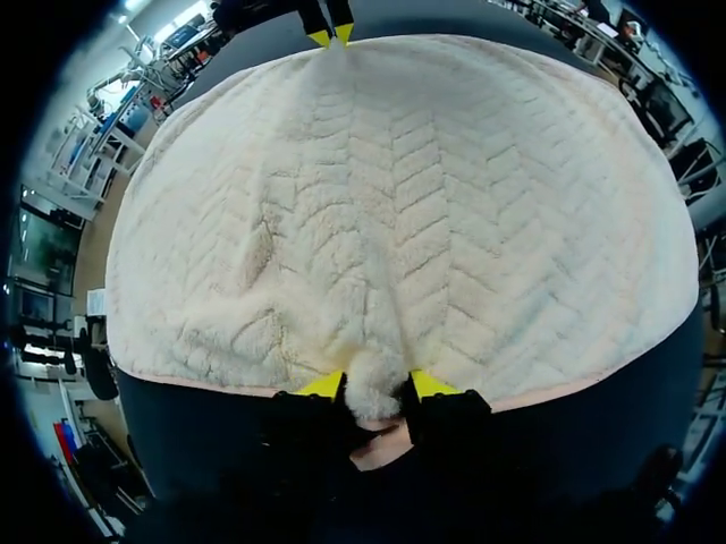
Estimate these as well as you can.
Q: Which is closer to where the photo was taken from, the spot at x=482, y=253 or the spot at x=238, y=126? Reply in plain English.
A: The spot at x=482, y=253 is closer to the camera.
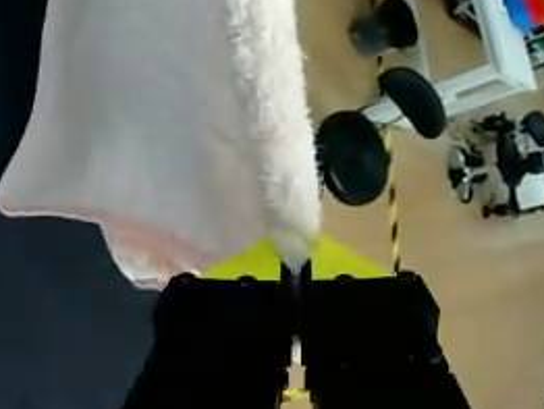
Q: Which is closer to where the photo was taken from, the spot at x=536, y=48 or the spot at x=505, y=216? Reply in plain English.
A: The spot at x=505, y=216 is closer to the camera.
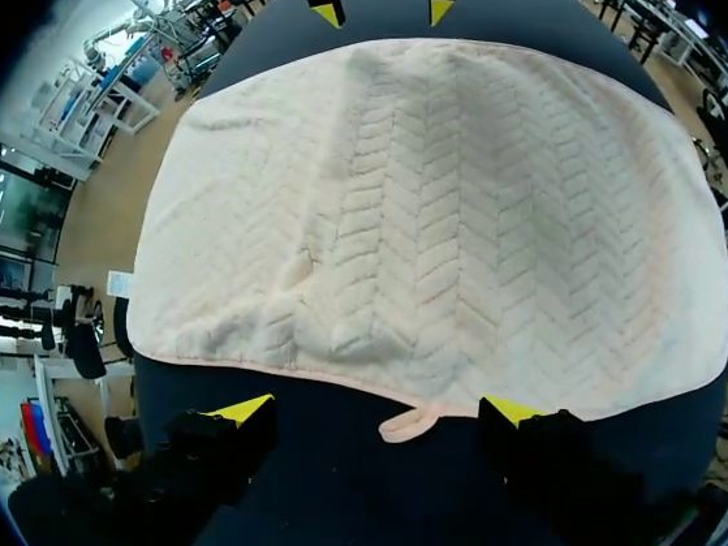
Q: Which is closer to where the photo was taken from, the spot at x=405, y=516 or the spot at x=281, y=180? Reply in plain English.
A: The spot at x=405, y=516 is closer to the camera.
